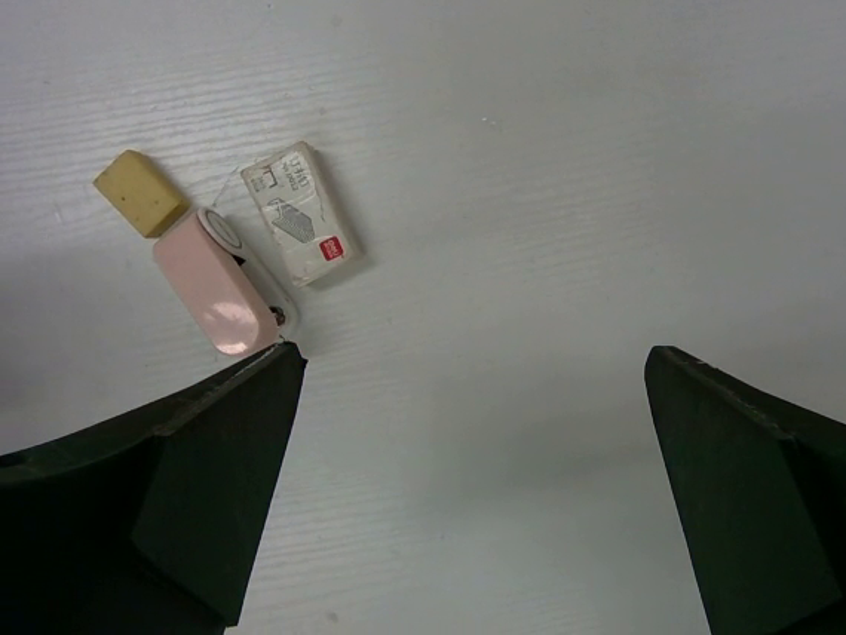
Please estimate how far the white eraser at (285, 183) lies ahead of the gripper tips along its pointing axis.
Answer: 10.6 centimetres.
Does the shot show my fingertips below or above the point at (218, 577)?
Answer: Above.
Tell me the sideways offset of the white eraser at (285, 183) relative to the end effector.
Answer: Left: 7.7 centimetres.
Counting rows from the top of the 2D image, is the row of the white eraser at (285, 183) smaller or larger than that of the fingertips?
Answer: Smaller.
